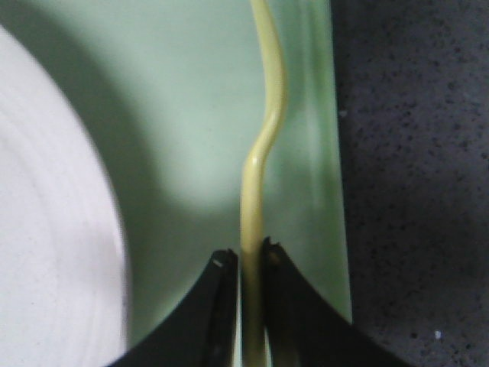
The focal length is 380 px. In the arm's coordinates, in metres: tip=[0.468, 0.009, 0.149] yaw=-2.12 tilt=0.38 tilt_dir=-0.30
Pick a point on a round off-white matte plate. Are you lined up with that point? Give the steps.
Round off-white matte plate: at (63, 282)
Going straight down, the gripper lands at: (251, 278)
Gap right in the picture ≈ -0.074 m
Gap up in the picture ≈ -0.008 m
Picture right, in the arm's axes = (cos(yaw), sin(yaw)) = (cos(-2.12), sin(-2.12)) = (-0.522, -0.853)
Picture up, in the arm's axes = (-sin(yaw), cos(yaw)) = (0.853, -0.522)
Move = gap right × picture right + gap up × picture up = -0.074 × (-0.522, -0.853) + (-0.008) × (0.853, -0.522) = (0.032, 0.067) m
Target = tip + move = (0.468, 0.009) + (0.032, 0.067) = (0.500, 0.076) m
Length of the move = √(0.032² + 0.067²) = 0.074 m
Lined up (within 0.02 m)? 0.074 ≥ 0.02, so no
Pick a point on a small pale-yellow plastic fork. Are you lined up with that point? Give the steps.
Small pale-yellow plastic fork: at (273, 68)
Going straight down, the gripper lands at: (251, 278)
Gap right in the picture ≈ 0.008 m
Gap up in the picture ≈ 0.069 m
Picture right, in the arm's axes = (cos(yaw), sin(yaw)) = (cos(-2.12), sin(-2.12)) = (-0.522, -0.853)
Picture up, in the arm's axes = (-sin(yaw), cos(yaw)) = (0.853, -0.522)
Move = gap right × picture right + gap up × picture up = 0.008 × (-0.522, -0.853) + 0.069 × (0.853, -0.522) = (0.055, -0.043) m
Target = tip + move = (0.468, 0.009) + (0.055, -0.043) = (0.523, -0.034) m
Length of the move = √(0.055² + (-0.043)²) = 0.070 m
Lined up (within 0.02 m)? 0.070 ≥ 0.02, so no
